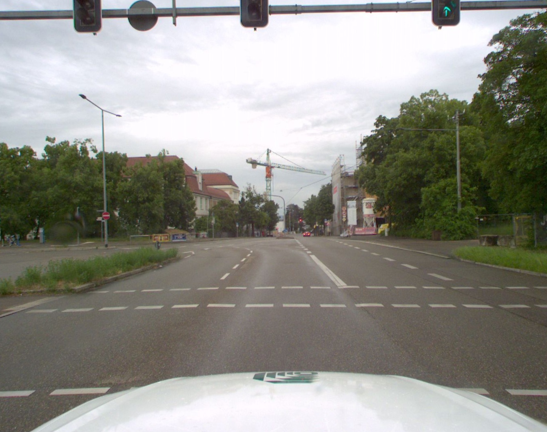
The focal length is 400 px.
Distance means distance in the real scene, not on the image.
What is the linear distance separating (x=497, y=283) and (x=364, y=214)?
61.4 m

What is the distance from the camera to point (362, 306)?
7227mm

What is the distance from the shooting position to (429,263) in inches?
613

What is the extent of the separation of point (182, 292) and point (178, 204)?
169ft

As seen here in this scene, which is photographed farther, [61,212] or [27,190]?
[27,190]

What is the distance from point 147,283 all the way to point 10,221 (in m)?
46.8

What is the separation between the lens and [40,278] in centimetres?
1100

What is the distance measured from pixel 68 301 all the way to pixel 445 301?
7.92 m

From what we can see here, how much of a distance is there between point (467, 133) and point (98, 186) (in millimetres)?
42620

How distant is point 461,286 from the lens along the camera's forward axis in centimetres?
974

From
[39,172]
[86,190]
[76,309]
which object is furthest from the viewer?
[39,172]

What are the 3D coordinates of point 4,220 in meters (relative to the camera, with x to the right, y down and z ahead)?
(-32.37, 0.58, 48.27)

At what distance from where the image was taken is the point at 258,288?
31.2ft

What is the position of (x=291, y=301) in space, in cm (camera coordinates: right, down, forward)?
(36, 170, 788)

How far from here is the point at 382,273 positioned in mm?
12162

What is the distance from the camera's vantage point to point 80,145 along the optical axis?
170 ft

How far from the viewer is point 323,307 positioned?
720 centimetres

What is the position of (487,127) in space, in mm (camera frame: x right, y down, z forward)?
(10849, -4419, 19885)

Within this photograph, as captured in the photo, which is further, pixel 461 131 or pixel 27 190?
pixel 27 190

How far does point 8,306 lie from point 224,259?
419 inches

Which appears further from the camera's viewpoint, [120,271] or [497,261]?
[497,261]

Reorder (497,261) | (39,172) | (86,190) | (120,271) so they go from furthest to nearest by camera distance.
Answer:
1. (39,172)
2. (86,190)
3. (497,261)
4. (120,271)

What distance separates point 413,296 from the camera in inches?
327
